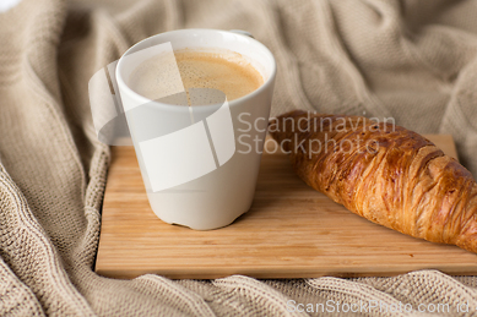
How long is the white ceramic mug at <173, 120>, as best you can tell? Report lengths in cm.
roughly 10.9 centimeters
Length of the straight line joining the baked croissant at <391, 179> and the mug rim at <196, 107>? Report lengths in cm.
roughly 12.5 centimeters
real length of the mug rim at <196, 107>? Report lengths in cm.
roughly 8.4 centimeters
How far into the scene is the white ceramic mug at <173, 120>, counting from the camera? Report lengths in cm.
roughly 43.4 centimeters
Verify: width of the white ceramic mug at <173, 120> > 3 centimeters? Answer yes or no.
yes
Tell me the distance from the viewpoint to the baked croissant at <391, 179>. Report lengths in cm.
roughly 47.5 centimeters
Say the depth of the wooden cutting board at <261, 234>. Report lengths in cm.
roughly 48.3 centimeters
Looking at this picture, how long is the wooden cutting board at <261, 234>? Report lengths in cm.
roughly 21.1 centimeters
